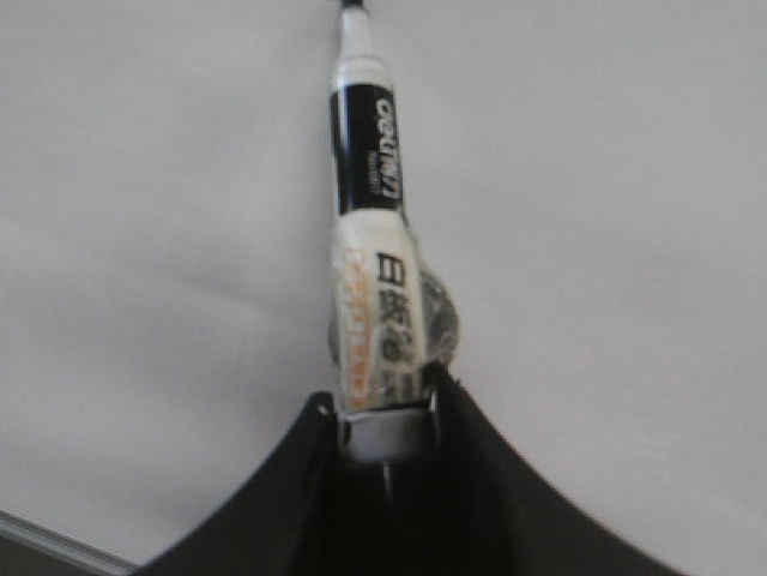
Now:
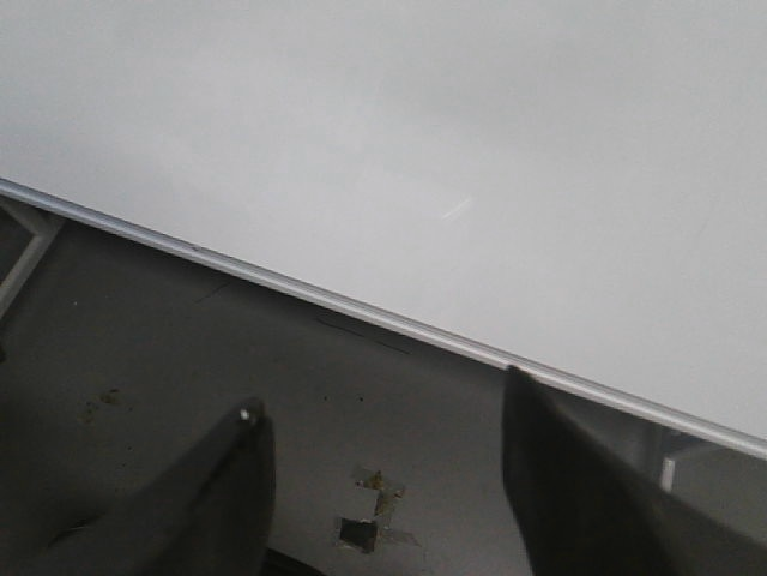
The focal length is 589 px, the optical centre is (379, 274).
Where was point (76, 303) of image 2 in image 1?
out of view
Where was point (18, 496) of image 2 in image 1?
out of view
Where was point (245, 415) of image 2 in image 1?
on the gripper
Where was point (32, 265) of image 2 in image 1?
out of view
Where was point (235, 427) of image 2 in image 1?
on the gripper
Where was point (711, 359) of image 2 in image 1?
out of view
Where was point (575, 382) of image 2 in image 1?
out of view
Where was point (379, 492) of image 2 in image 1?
out of view
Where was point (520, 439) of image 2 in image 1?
on the gripper
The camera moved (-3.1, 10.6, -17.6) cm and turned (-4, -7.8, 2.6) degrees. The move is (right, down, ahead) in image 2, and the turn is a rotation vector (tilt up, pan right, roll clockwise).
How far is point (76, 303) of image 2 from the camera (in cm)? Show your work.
Match in image 1: out of view, so can't triangulate
Estimated depth ≈ 122.8 cm
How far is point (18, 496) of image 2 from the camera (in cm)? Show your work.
Match in image 1: out of view, so can't triangulate
Estimated depth ≈ 106.0 cm
